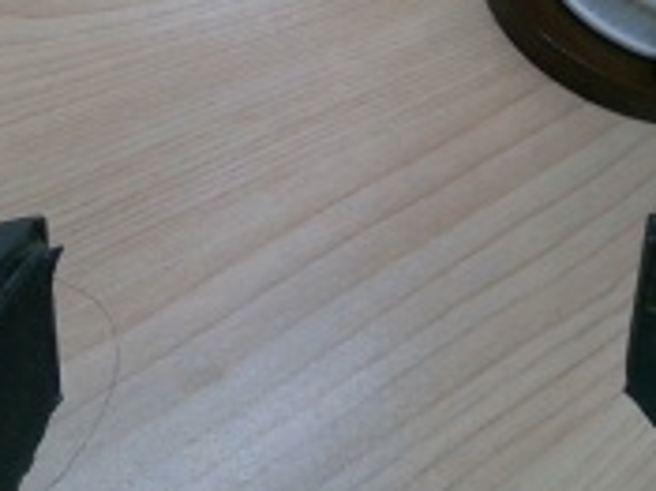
1. Camera distance of pixel (x=320, y=399)? Answer in cm. Just the number.
17.8
2. Find the distance between pixel (x=369, y=155) and pixel (x=537, y=279). Answer in cm. Just the number.
5.2
3. Check which of pixel (x=537, y=279) and pixel (x=241, y=477) is farther from the camera.
pixel (x=537, y=279)
4. How do pixel (x=537, y=61) and pixel (x=395, y=380) compare, which is closer to the camera?
pixel (x=395, y=380)
5. How far does pixel (x=369, y=155) lie from the point of view of this shot? Answer in cm. Just the number.
21.4
6. distance pixel (x=537, y=61) and pixel (x=241, y=477)
Answer in cm. Just the number.
14.5
